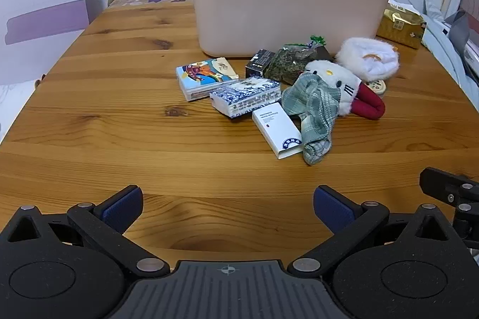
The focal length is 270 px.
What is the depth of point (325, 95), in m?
0.21
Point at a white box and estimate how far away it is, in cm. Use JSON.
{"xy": [282, 134], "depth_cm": 25.1}
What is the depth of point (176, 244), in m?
0.19
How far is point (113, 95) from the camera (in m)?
0.32
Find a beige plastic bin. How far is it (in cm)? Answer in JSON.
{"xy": [254, 3], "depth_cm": 29.5}
